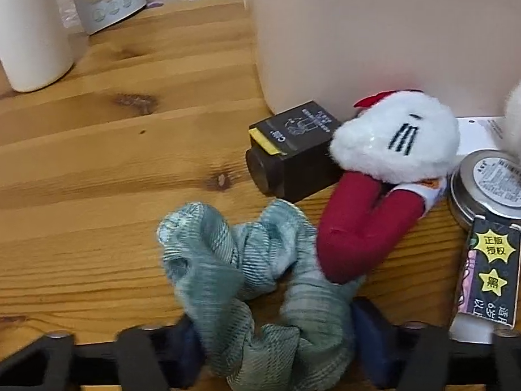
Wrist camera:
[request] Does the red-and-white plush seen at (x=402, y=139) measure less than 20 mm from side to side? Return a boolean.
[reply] false
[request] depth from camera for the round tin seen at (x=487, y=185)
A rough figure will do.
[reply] about 186 mm
